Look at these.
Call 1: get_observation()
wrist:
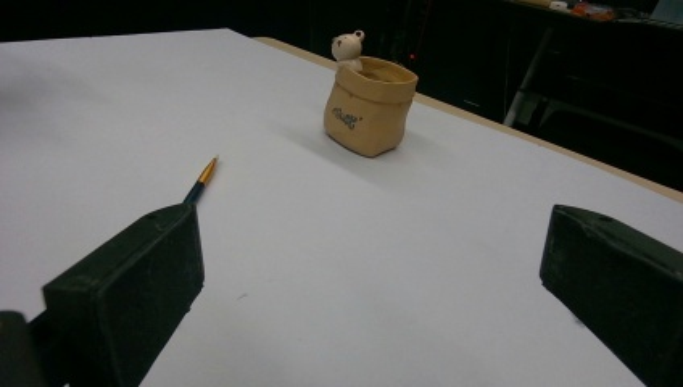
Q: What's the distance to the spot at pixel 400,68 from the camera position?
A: Its depth is about 35.1 cm.
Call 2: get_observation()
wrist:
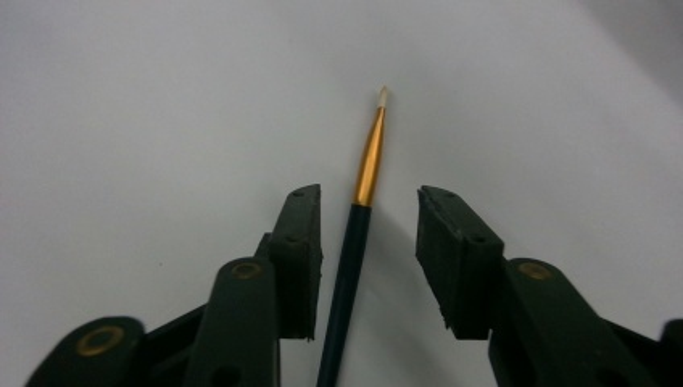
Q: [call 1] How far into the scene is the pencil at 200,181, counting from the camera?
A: About 26.8 cm from the camera.
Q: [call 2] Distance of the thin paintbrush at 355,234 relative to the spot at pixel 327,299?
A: Just about 2.6 cm.
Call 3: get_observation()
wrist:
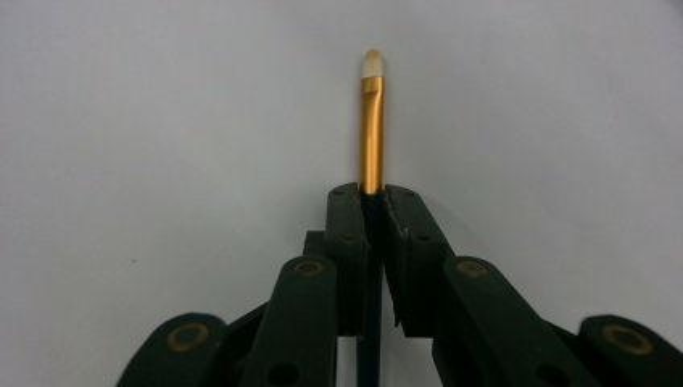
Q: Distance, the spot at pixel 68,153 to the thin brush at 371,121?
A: The distance is about 9.2 cm.
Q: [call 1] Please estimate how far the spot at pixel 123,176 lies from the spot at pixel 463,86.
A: I get 212.8 cm.
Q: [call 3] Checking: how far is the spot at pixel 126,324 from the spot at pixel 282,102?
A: Close to 8.4 cm.
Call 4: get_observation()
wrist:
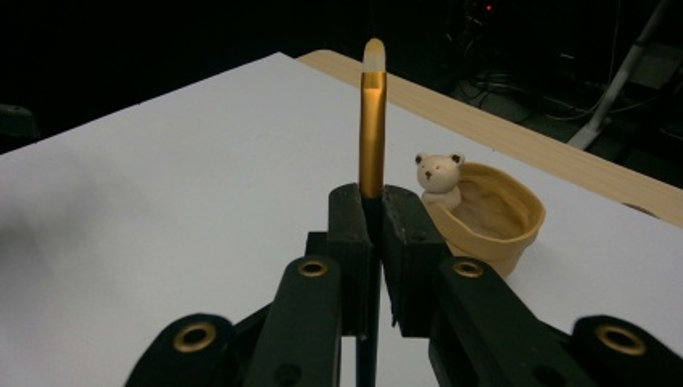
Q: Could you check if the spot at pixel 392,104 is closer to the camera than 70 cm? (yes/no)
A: Yes
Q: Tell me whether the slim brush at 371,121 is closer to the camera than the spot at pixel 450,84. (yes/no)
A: Yes
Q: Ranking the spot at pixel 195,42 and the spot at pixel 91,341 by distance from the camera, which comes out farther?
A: That's the spot at pixel 195,42.
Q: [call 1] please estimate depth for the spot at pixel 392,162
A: Roughly 35.0 cm from the viewpoint.
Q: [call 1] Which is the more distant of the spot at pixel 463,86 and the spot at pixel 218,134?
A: The spot at pixel 463,86.
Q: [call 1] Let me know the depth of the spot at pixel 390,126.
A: That's 33.2 cm.
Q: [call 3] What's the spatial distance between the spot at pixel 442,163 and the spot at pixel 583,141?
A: I'd say 4.6 cm.
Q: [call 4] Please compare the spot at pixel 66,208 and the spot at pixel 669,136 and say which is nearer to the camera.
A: I'd say the spot at pixel 66,208.
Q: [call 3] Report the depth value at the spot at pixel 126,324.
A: Close to 10.8 cm.
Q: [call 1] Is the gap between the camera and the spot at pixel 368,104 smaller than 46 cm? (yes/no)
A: Yes
